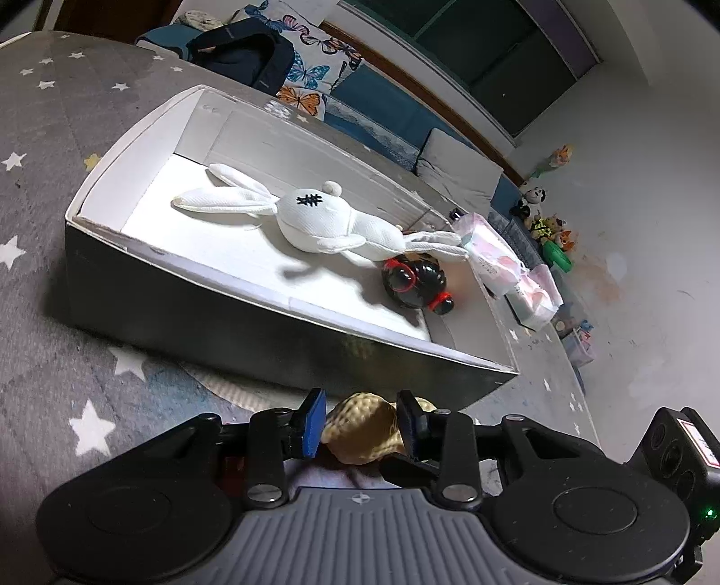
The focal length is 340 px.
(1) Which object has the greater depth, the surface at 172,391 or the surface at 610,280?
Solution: The surface at 610,280.
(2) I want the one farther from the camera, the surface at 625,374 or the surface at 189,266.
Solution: The surface at 625,374.
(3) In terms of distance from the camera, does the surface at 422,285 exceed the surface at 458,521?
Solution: Yes.
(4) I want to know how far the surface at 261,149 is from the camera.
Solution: Around 24.3 centimeters.
